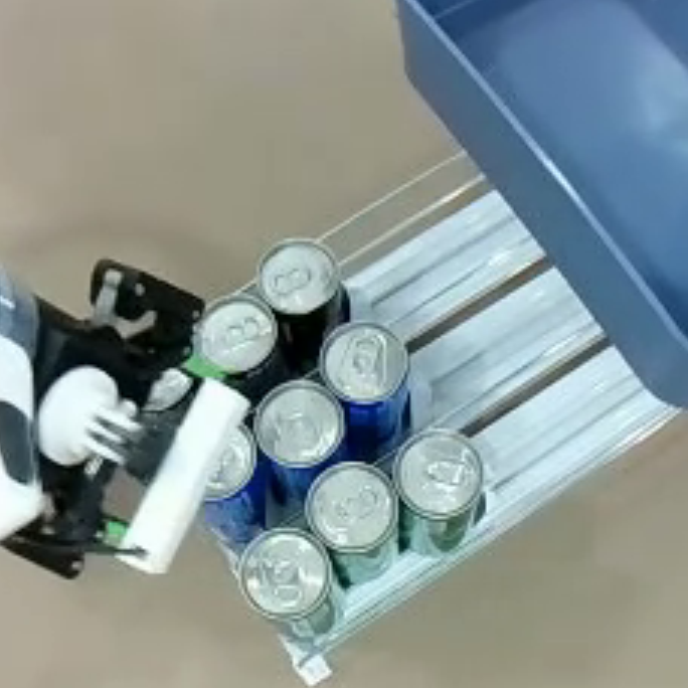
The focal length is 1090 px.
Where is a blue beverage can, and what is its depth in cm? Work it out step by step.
Pixel: (300, 423)
Opposite edges: (258, 445), (342, 445)
Apparent size = 342 − 258 = 84 px
Real size ≈ 4.8 cm
Depth = focal length × real size / apparent size = 1090 × 4.8 / 84 = 62.3 cm
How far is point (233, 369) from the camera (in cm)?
64.5
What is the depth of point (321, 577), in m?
0.59
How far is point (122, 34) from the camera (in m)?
0.86
